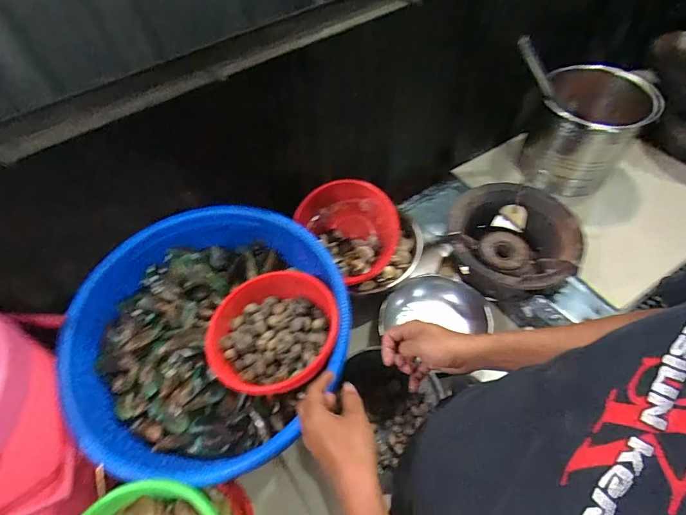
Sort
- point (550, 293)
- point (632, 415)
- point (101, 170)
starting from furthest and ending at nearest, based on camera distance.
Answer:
point (550, 293), point (101, 170), point (632, 415)

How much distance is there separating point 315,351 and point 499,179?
917 millimetres

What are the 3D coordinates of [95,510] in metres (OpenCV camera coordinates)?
(-0.325, 0.331, 0.516)

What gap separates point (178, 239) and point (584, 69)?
1.229m

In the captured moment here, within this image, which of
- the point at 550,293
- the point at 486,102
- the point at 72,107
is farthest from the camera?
the point at 486,102

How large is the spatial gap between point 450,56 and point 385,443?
0.869 meters

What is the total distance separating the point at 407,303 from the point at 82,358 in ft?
2.211

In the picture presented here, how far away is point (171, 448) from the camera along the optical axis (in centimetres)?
66.6

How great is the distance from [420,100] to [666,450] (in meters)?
1.013

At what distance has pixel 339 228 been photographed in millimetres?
988

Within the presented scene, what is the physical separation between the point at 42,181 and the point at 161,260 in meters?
0.240

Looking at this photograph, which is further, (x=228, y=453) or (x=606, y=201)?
(x=606, y=201)

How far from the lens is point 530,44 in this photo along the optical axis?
969mm

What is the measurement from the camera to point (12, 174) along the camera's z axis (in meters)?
0.665

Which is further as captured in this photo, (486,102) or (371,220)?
(486,102)

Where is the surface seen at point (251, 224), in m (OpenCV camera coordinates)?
(-0.184, -0.066, 0.797)

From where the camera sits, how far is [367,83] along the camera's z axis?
932mm

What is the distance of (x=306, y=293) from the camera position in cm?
73.5

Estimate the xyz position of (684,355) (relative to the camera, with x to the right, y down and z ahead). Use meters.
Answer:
(0.193, 0.056, 0.223)

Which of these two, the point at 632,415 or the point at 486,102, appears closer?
the point at 632,415

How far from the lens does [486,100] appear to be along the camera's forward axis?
3.773 ft

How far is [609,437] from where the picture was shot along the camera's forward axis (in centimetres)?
22.3

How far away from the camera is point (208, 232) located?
810 millimetres
